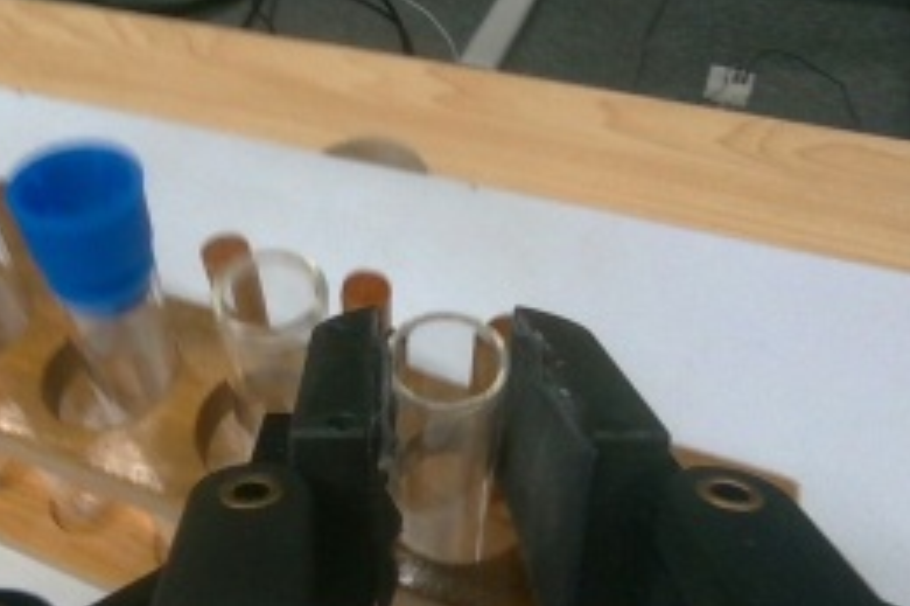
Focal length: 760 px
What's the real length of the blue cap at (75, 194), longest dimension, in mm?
21 mm
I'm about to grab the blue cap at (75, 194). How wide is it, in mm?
14 mm
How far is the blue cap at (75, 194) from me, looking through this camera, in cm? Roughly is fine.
9 cm
